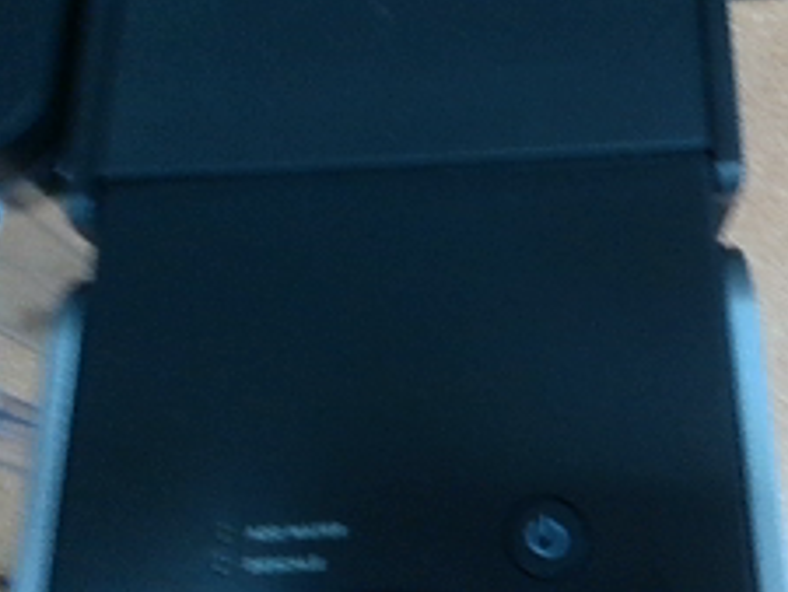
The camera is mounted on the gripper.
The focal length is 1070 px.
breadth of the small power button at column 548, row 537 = 0.4 inches
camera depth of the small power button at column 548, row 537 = 6.4 inches
